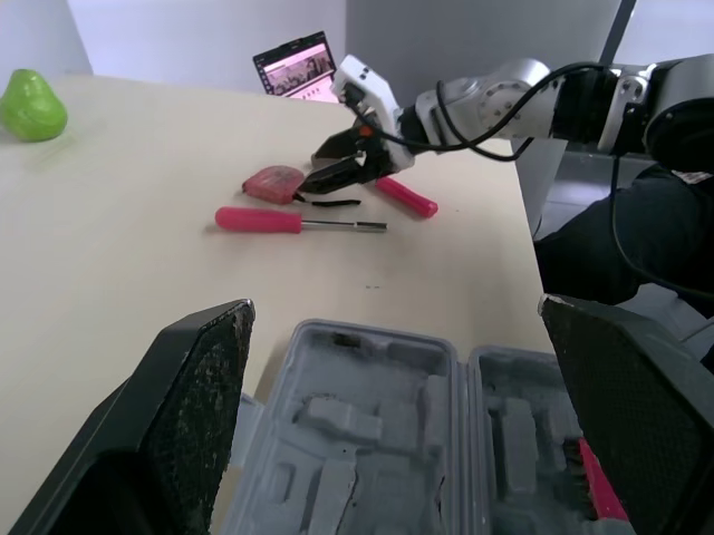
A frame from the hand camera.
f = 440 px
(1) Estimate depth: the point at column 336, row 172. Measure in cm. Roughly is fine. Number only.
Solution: 45
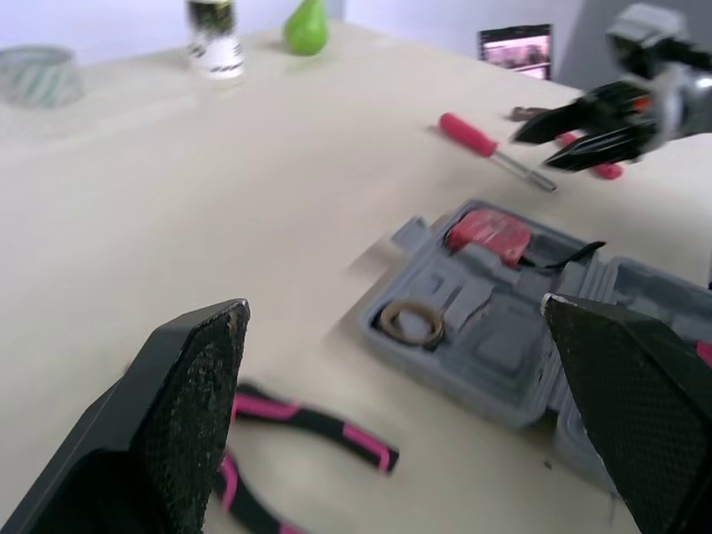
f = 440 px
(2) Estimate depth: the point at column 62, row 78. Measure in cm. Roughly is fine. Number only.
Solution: 53
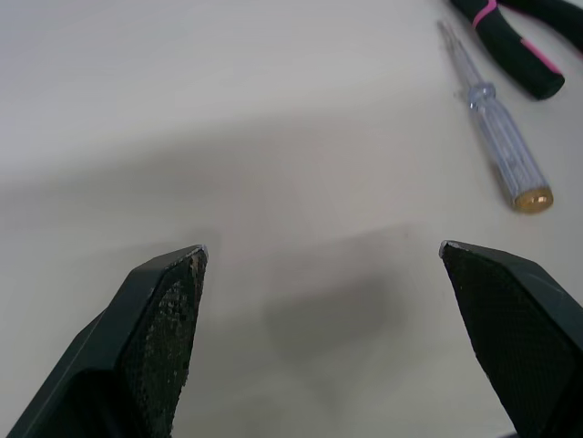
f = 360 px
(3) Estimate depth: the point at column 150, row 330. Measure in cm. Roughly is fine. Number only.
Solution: 6
